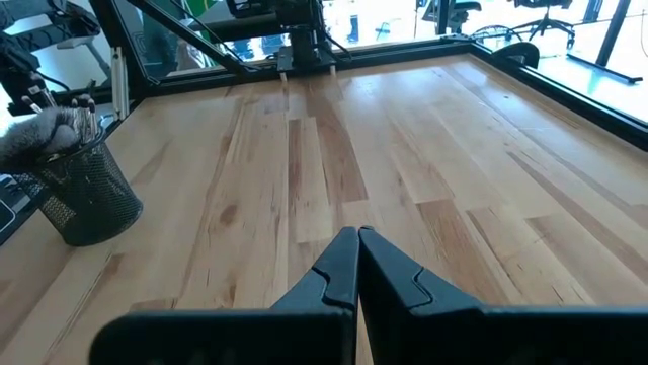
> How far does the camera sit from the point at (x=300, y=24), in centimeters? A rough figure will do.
about 66 cm
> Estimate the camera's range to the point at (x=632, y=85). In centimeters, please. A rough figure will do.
about 255 cm
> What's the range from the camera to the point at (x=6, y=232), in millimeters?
about 360 mm
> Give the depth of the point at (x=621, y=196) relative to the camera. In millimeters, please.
about 314 mm
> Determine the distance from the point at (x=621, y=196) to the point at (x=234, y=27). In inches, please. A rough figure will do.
about 44 in
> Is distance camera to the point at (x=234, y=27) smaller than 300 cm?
yes
